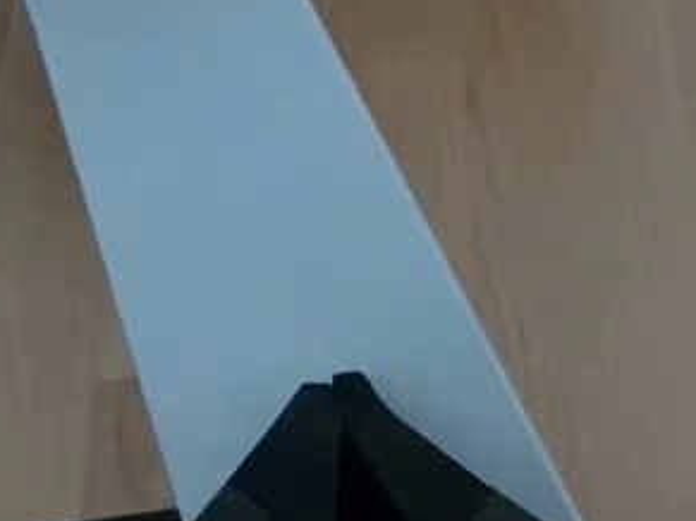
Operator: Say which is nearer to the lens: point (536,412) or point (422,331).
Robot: Point (422,331) is the nearer one.
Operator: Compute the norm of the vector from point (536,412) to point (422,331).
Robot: approx 3.7cm
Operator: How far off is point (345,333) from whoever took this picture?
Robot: Around 11.3cm.
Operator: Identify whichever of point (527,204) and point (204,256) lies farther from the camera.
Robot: Point (527,204) sits farther back.
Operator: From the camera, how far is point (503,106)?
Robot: About 15.4cm.
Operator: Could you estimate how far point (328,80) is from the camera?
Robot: Close to 13.0cm.
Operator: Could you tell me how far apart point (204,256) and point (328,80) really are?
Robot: ~3.6cm
